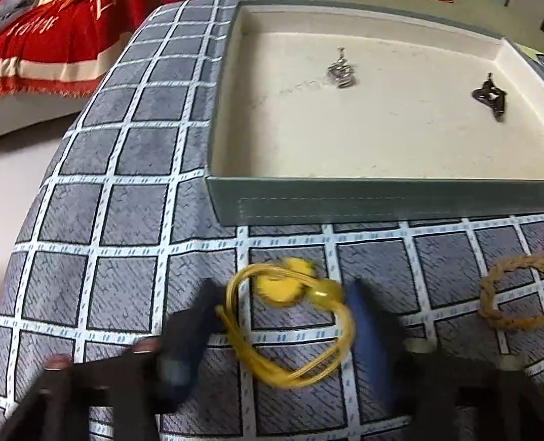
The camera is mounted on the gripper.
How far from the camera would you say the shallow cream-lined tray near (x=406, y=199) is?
12.8 cm
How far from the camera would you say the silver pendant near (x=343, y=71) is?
20.3 cm
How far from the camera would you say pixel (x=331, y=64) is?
21.7 cm
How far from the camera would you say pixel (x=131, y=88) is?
20.1 cm
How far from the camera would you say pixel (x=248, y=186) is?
11.8 cm
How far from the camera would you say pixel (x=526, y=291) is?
12.2 cm
